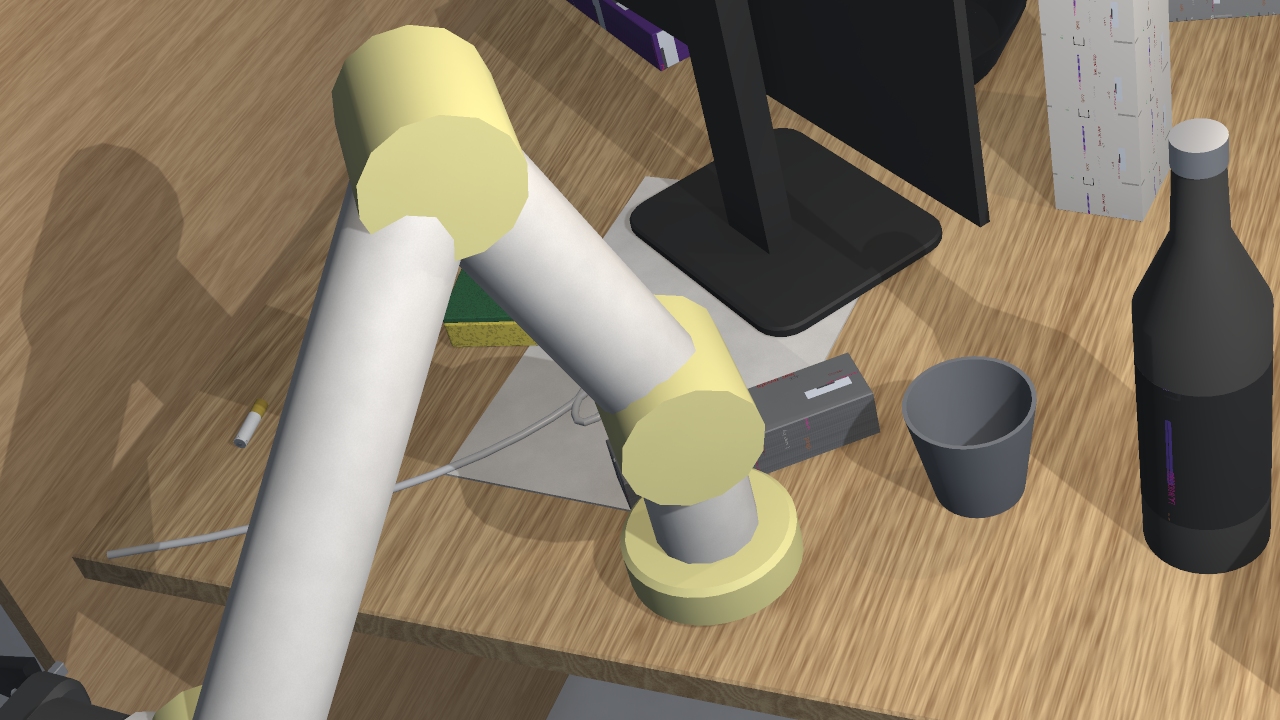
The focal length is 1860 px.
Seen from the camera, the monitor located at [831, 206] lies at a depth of 4.8 feet.
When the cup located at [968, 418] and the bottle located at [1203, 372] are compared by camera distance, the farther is the cup.
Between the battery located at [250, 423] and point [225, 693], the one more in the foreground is point [225, 693].
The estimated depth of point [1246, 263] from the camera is 3.3 feet.
